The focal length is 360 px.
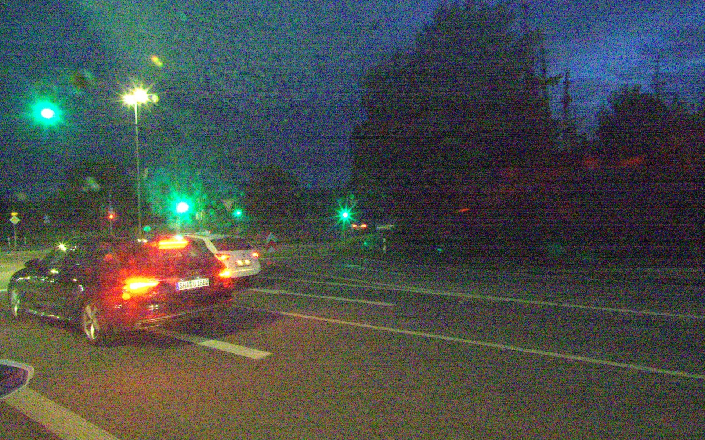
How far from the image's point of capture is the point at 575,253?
15068mm

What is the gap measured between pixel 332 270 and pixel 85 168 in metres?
50.4

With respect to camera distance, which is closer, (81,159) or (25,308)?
(25,308)

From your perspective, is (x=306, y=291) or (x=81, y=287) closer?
(x=81, y=287)

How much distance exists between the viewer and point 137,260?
468cm

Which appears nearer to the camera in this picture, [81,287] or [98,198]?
[81,287]

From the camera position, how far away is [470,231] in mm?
19134

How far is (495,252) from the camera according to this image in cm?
1791

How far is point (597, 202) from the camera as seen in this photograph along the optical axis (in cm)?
1505

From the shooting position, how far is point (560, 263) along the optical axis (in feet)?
48.9

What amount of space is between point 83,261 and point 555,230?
17.5 meters

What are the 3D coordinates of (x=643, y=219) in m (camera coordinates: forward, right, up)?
(15.45, 12.46, 0.30)

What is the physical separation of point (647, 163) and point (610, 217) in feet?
14.5

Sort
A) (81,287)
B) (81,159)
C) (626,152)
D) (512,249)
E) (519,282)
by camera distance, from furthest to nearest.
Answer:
1. (81,159)
2. (626,152)
3. (512,249)
4. (519,282)
5. (81,287)

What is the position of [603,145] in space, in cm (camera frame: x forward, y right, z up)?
(1965, 1363, 427)

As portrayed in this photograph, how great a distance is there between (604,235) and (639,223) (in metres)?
1.22

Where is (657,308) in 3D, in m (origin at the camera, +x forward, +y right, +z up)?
(7.00, 5.91, -1.53)

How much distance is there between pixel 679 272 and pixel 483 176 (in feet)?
23.4

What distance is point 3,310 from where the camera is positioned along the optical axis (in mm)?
6989

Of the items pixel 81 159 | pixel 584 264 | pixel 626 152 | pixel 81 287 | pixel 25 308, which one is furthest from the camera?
pixel 81 159

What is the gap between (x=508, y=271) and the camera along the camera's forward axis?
45.4ft

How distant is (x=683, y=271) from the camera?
412 inches

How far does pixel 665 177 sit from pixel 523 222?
17.8 ft
